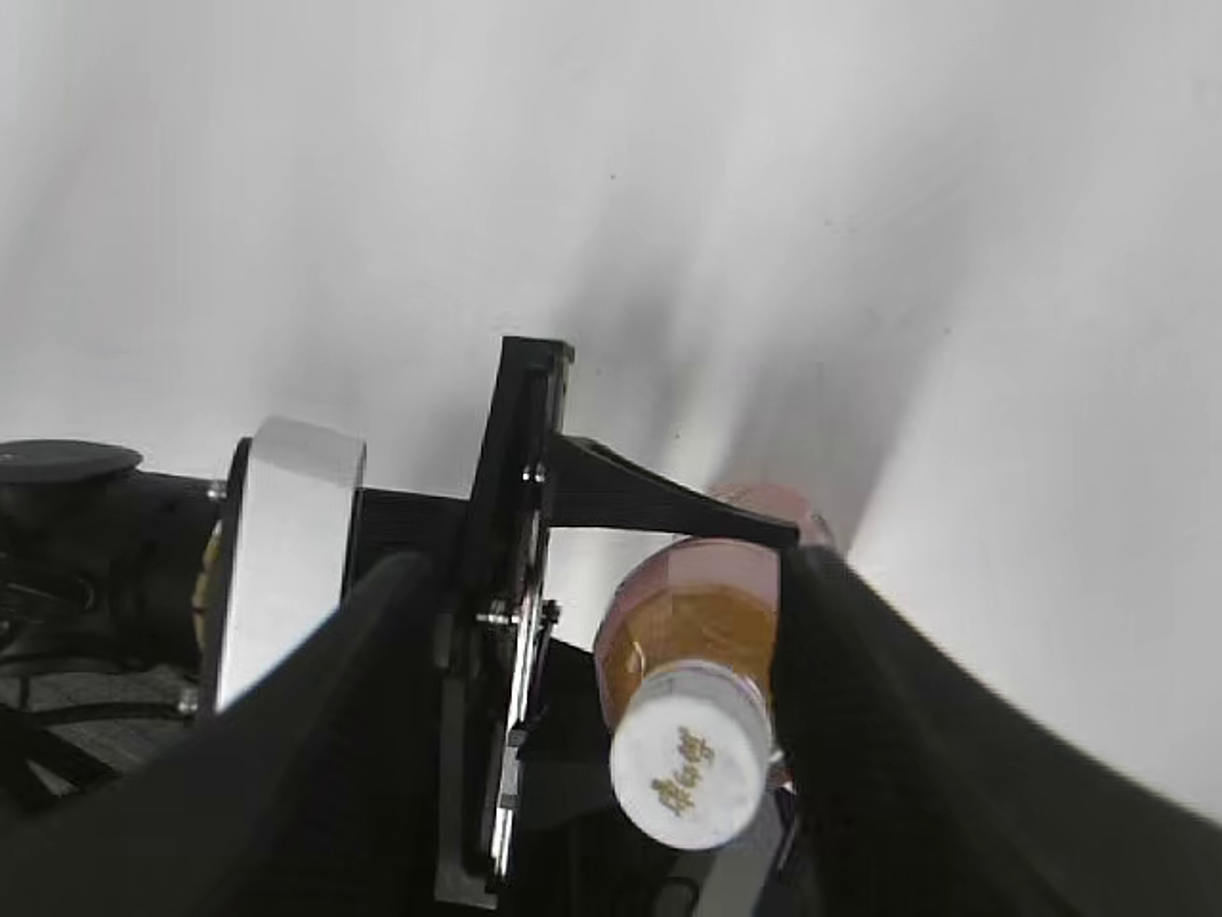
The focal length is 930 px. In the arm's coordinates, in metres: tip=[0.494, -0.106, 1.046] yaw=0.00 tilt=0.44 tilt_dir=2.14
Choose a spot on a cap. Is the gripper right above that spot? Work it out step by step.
Cap: pixel (686, 763)
Spot straight below the gripper: (757, 442)
Gap right in the picture ≈ 0.002 m
Gap up in the picture ≈ -0.042 m
Picture right, in the arm's axes = (cos(yaw), sin(yaw)) = (cos(0.00), sin(0.00)) = (1.000, 0.000)
Picture up, in the arm's axes = (-sin(yaw), cos(yaw)) = (0.000, 1.000)
Move = gap right × picture right + gap up × picture up = 0.002 × (1.000, 0.000) + (-0.042) × (0.000, 1.000) = (0.002, -0.042) m
Goal = tip + move = (0.494, -0.106) + (0.002, -0.042) = (0.496, -0.148) m
Distance to move = √(0.002² + (-0.042)²) = 0.042 m
Lined up (within 0.02 m)? 0.042 ≥ 0.02, so no
